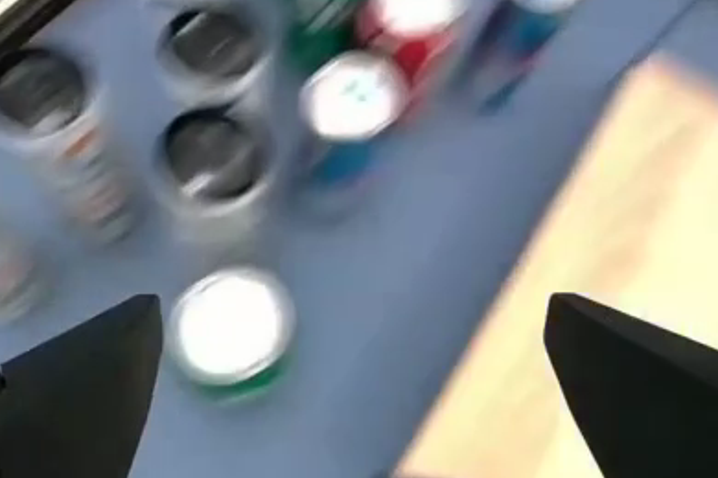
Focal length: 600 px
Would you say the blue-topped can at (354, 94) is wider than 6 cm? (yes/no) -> No.
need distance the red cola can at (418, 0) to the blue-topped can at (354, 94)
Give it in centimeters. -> 9.4 cm.
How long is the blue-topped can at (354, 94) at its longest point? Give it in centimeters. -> 9.8 cm.
